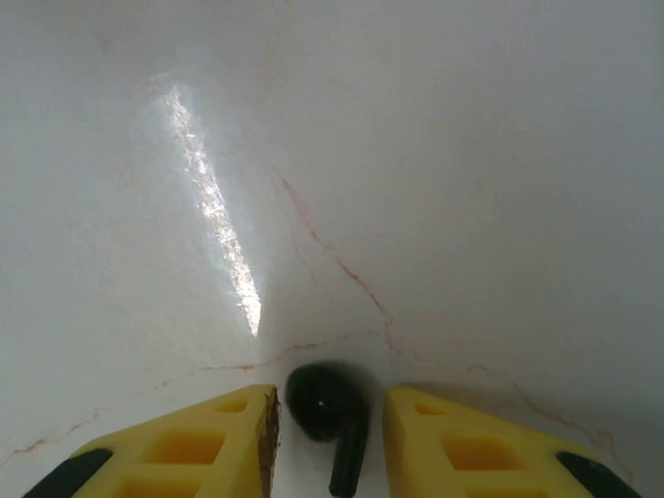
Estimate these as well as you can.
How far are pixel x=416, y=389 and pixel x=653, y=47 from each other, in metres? 0.074 m.
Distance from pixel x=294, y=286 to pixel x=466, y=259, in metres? 0.036 m.
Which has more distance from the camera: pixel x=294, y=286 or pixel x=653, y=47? Pixel x=294, y=286.
